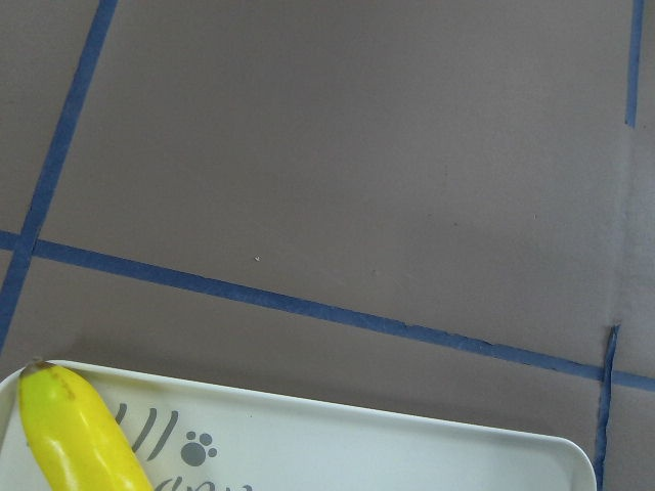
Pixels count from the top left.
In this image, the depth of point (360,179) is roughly 32.6 cm.
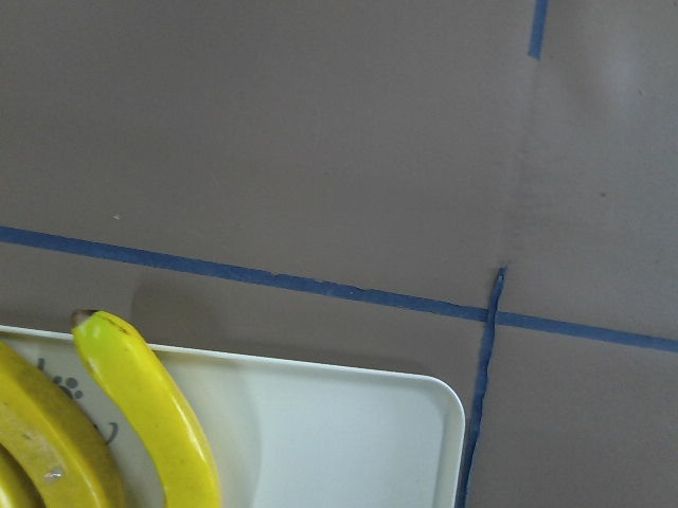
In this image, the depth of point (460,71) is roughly 37.4 cm.
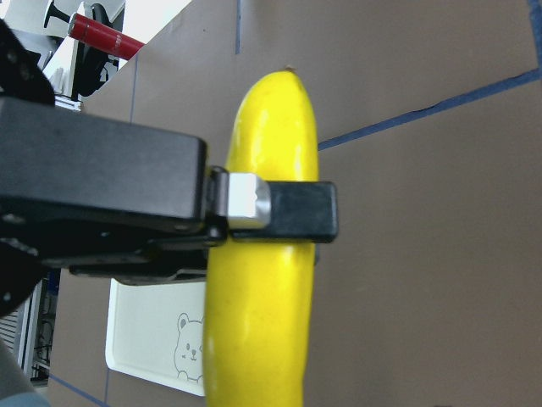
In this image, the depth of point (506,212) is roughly 31.6 cm.
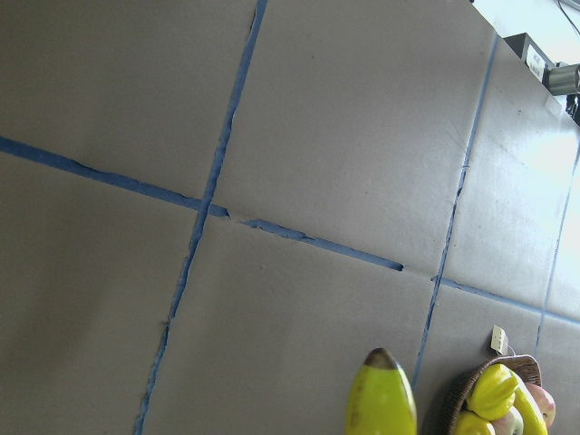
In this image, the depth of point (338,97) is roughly 47.2 cm.
